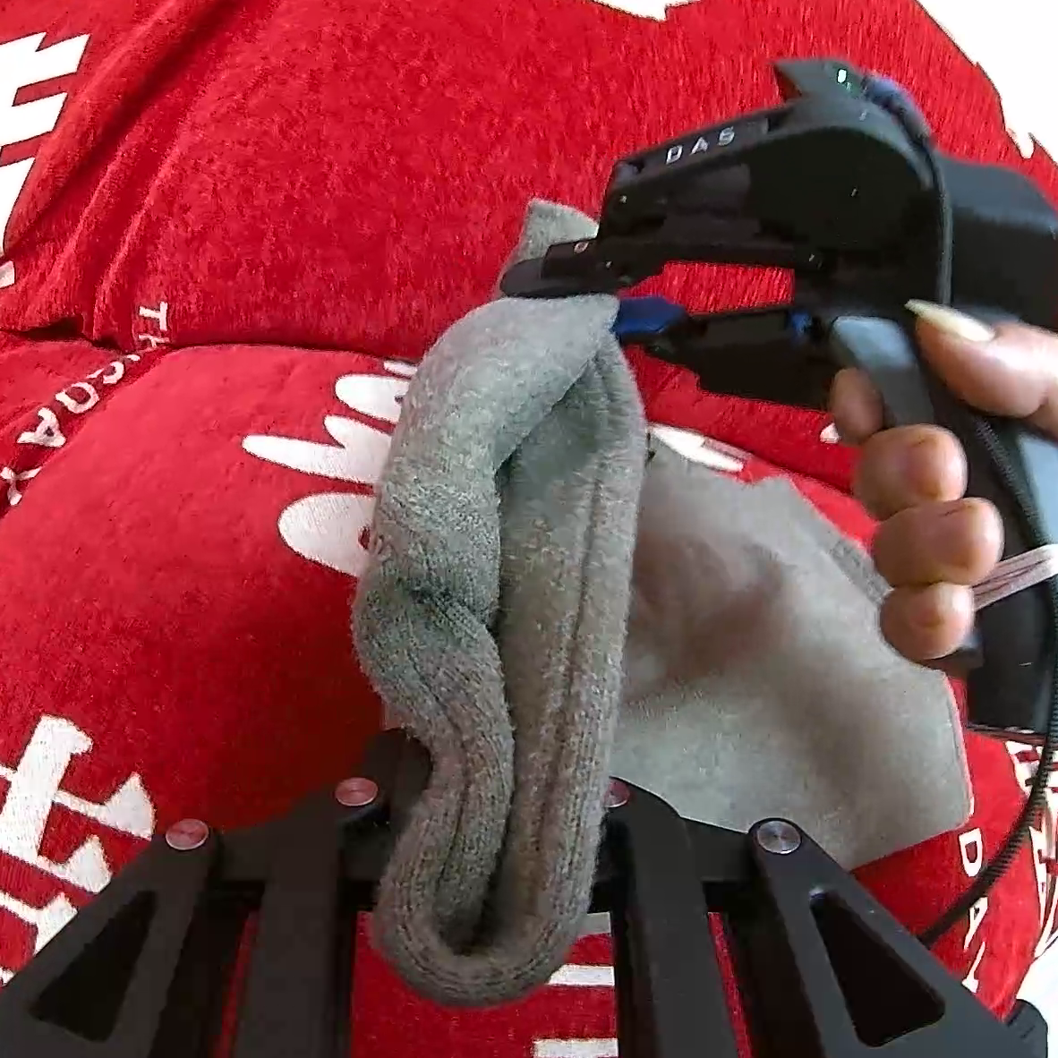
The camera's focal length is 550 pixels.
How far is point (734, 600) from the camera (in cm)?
27.1
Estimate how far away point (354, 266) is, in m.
0.314
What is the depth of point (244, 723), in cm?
17.4
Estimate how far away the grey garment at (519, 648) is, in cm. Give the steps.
Real size ≈ 5.2 cm
Endpoints: (353, 631), (620, 659)
Size in the image = √((620 - 353)² + (659 - 631)²) = 268 px
Depth = focal length · real size / size in the image = 550 · 5.2 / 268 = 10.7 cm
